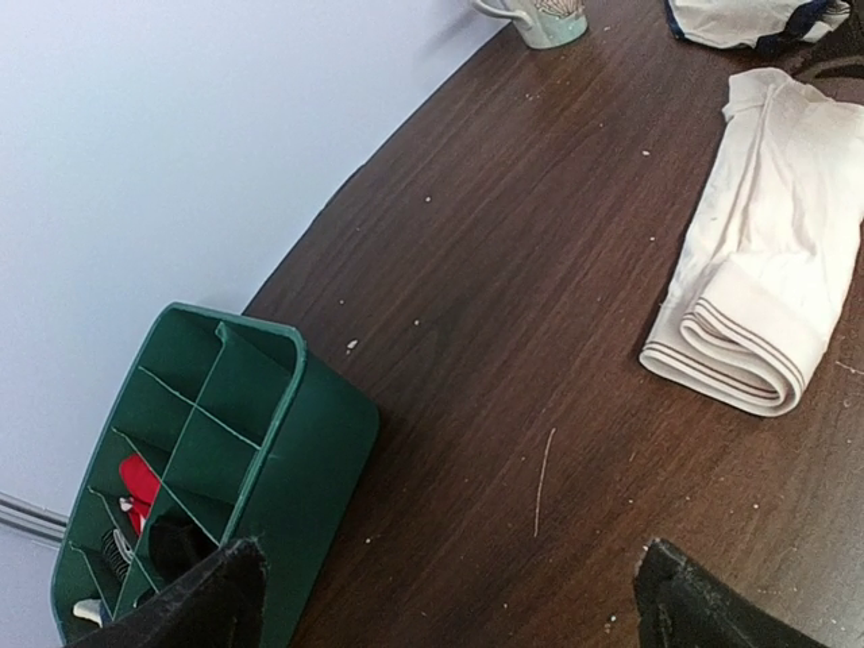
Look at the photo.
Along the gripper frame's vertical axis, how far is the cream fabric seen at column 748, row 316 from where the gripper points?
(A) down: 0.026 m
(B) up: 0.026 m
B

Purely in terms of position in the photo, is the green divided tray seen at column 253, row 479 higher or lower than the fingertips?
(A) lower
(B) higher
B

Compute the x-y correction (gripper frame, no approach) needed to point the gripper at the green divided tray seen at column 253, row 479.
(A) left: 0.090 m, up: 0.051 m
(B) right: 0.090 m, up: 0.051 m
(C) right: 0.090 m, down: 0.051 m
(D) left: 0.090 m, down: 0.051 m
D

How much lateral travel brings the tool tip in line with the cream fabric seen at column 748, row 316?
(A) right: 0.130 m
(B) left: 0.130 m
A

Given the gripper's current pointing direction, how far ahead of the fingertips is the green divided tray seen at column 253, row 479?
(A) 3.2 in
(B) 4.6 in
A

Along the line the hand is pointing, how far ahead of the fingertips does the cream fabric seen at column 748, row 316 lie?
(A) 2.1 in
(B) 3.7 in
B

